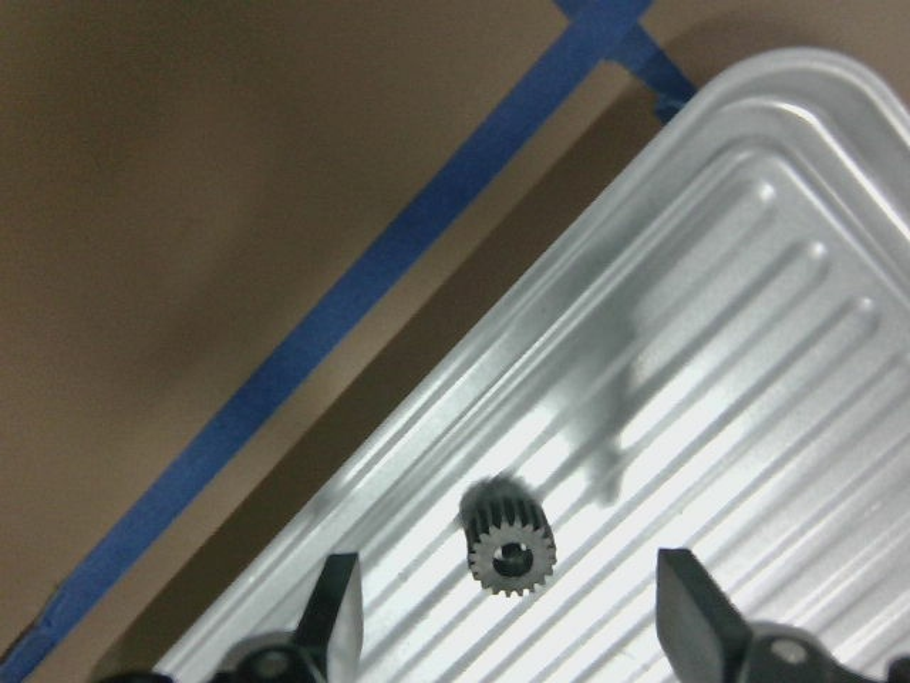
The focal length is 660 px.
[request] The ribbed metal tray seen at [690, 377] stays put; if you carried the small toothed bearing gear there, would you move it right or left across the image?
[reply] right
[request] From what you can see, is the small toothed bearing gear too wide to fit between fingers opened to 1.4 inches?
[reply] nope
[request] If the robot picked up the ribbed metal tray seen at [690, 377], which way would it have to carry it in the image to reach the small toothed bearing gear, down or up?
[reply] down
